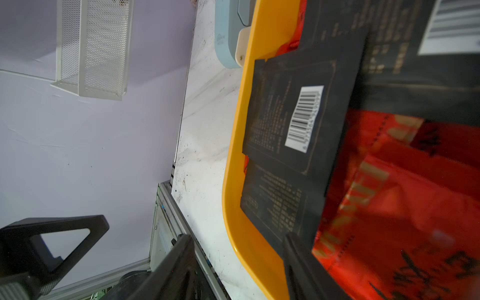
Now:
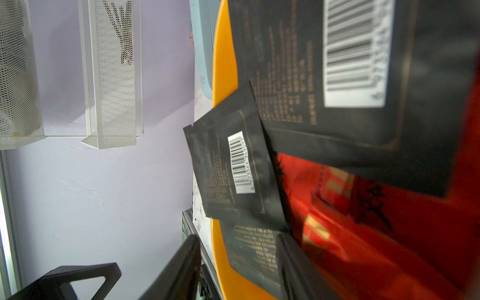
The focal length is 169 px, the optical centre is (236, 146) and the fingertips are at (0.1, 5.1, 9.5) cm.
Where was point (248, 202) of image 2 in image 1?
[293, 158]
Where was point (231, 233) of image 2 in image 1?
[256, 180]
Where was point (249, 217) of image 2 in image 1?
[287, 171]
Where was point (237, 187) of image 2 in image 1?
[288, 139]
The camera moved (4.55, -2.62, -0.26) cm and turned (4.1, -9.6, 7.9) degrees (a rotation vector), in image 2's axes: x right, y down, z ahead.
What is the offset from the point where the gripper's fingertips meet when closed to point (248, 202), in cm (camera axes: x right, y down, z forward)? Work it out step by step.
In image 1: (293, 158)
Lens distortion: small
Without the rotation = (293, 158) rotated by (-4.1, 9.6, -7.9) degrees = (329, 161)
Disparity in x = 329 − 248 = 81 px
Pixels from centre = 329 − 236 = 93 px
Depth = (focal length × move right − pixels from centre × move ahead) ÷ disparity = (169 × 4.55 − 93 × (-0.26)) ÷ 81 = (768.95 − (-24.18)) ÷ 81 = 793.13 ÷ 81 = 9.8 cm
Right of the camera ≈ 0.7 cm
Down from the camera ≈ 3.0 cm
From the fingertips = (right, down, depth) − fingertips = (0.7, 3.0, 9.8) − (0.1, 5.1, 9.5) = (0.6, -2.1, 0.3) cm
Between the fingers? maybe
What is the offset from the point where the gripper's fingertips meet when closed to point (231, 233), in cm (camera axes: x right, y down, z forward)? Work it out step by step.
In image 1: (256, 180)
Lens distortion: small
Without the rotation = (256, 180) rotated by (-4.1, 9.6, -7.9) degrees = (292, 189)
Disparity in x = 292 − 231 = 61 px
Pixels from centre = 292 − 236 = 56 px
Depth = (focal length × move right − pixels from centre × move ahead) ÷ disparity = (169 × 4.55 − 56 × (-0.26)) ÷ 61 = (768.95 − (-14.56)) ÷ 61 = 783.51 ÷ 61 = 12.8 cm
Right of the camera ≈ -0.4 cm
Down from the camera ≈ 6.2 cm
From the fingertips = (right, down, depth) − fingertips = (-0.4, 6.2, 12.8) − (0.1, 5.1, 9.5) = (-0.5, 1.1, 3.3) cm
Between the fingers? no
